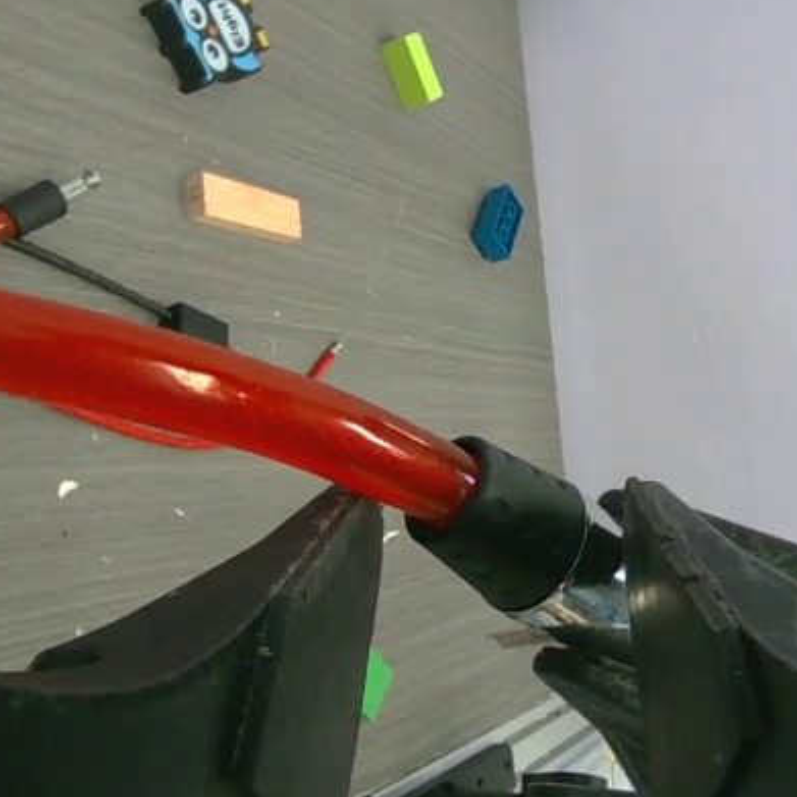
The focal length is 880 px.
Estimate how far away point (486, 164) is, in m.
0.789
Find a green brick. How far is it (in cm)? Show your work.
Position in the image: (402, 54)
Endpoints: (400, 40), (425, 104)
Size in pixels = sqrt((425 - 400)^2 + (104 - 40)^2) = 69 px
Physical size ≈ 5.0 cm
Distance = focal length * physical size / size in pixels = 880 * 5.0 / 69 = 63.8 cm
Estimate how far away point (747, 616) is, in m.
0.088
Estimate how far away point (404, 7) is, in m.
0.700
